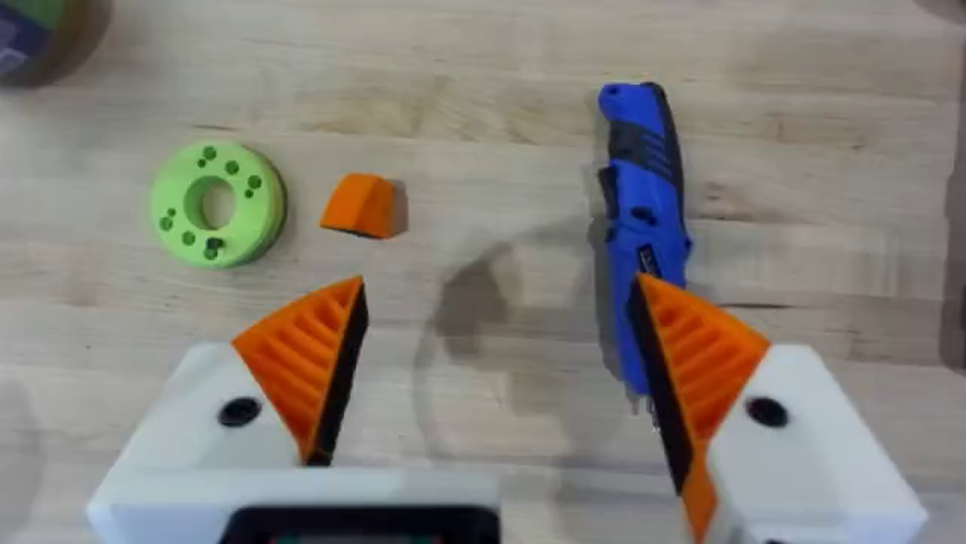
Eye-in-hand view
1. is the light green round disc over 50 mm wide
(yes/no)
yes
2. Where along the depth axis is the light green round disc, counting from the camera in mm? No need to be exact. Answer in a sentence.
The camera is separated from the light green round disc by 384 mm.
